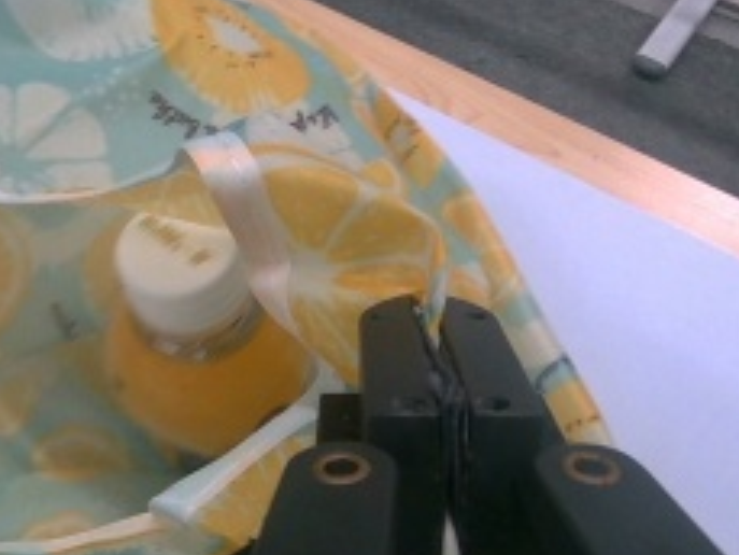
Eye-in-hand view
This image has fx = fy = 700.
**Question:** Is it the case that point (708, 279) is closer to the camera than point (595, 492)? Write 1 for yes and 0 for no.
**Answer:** 0

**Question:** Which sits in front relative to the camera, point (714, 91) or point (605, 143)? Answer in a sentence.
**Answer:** The closer one is point (605, 143).

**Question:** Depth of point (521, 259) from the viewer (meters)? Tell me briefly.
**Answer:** Close to 0.370 meters.

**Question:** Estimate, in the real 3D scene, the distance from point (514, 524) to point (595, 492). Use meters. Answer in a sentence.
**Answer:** It comes to 0.014 meters.

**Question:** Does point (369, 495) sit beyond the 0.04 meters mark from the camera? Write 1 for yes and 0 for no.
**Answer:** 1

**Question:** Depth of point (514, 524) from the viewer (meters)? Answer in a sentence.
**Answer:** It's roughly 0.079 meters from the lens.

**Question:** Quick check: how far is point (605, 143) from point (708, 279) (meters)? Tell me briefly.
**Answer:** Around 0.121 meters.

